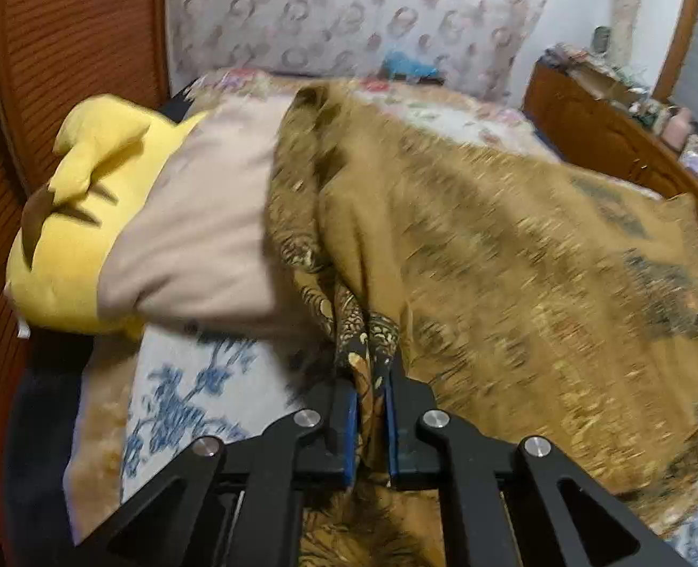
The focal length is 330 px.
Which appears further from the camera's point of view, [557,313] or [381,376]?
[557,313]

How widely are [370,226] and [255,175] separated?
0.319 ft

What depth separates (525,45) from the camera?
149.2cm

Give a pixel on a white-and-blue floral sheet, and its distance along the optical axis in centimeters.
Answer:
(184, 395), 13.5 centimeters

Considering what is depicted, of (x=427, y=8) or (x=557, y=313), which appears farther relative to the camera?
(x=427, y=8)

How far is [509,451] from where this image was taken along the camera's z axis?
0.066 m

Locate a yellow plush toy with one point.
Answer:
[82, 213]

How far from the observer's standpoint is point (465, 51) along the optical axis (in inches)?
61.02

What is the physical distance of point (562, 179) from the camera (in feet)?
0.947

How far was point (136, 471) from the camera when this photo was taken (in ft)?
0.348

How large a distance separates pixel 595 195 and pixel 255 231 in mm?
345

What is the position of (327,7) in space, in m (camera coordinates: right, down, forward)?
(-0.151, -1.532, 1.358)

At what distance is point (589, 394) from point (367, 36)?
202.6 centimetres

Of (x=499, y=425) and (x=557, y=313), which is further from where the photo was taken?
(x=557, y=313)

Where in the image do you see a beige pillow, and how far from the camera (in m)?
[199, 235], 0.166 m

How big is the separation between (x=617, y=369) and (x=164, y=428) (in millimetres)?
254

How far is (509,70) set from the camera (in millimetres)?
1610

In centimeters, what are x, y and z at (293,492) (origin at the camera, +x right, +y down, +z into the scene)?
(-1.2, 4.2, 5.7)

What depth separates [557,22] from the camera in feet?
4.300

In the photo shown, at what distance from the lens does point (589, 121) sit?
126.3 cm
